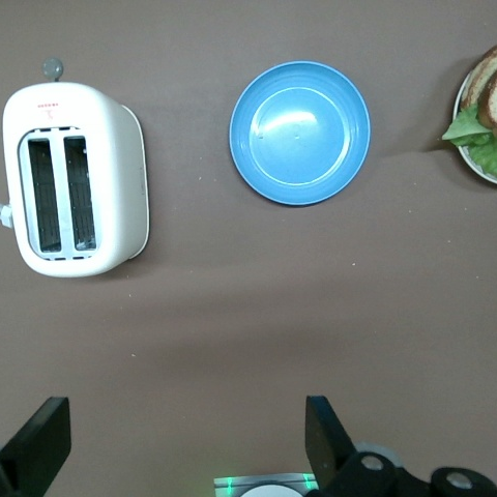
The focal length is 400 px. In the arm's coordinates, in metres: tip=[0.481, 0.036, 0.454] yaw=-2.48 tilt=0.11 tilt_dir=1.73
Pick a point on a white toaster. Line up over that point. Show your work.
White toaster: at (77, 211)
Where the gripper would land: (224, 237)
Error right in the picture ≈ -0.170 m
Error up in the picture ≈ 0.054 m
Picture right, in the arm's axes = (cos(yaw), sin(yaw)) = (cos(-2.48), sin(-2.48)) = (-0.789, -0.614)
Picture up, in the arm's axes = (-sin(yaw), cos(yaw)) = (0.614, -0.789)
Move = error right × picture right + error up × picture up = -0.170 × (-0.789, -0.614) + 0.054 × (0.614, -0.789) = (0.167, 0.062) m
New position = tip + move = (0.481, 0.036) + (0.167, 0.062) = (0.648, 0.098) m
Length of the move = √(0.167² + 0.062²) = 0.178 m
Lined up before the move (within 0.02 m)? 0.178 ≥ 0.02, so no
